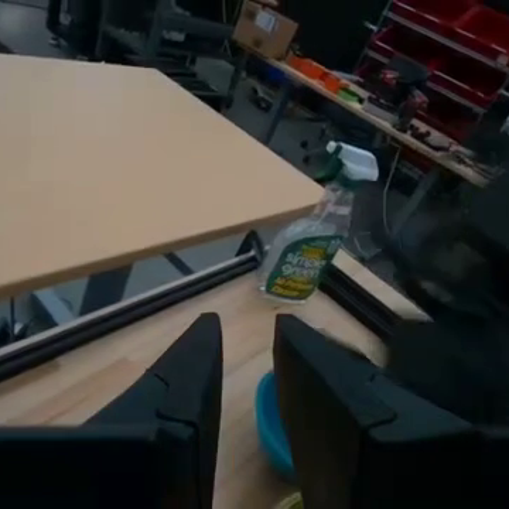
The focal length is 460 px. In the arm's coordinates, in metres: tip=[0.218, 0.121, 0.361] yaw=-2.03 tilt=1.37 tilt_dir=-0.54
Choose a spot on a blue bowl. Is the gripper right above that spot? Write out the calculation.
Blue bowl: pixel (273, 439)
Where the gripper would land: below the picture
Error right in the picture ~ 0.173 m
Error up in the picture ~ 0.225 m
Picture right, in the arm's axes = (cos(yaw), sin(yaw)) = (cos(-2.03), sin(-2.03)) = (-0.443, -0.896)
Picture up, in the arm's axes = (-sin(yaw), cos(yaw)) = (0.896, -0.443)
Move = error right * picture right + error up * picture up = 0.173 * (-0.443, -0.896) + 0.225 * (0.896, -0.443) = (0.125, -0.255) m
Target = tip + move = (0.218, 0.121) + (0.125, -0.255) = (0.343, -0.134) m
Distance to move = sqrt(0.125**2 + (-0.255)**2) = 0.284 m
Lined up (within 0.02 m)? 0.284 >= 0.02, so no
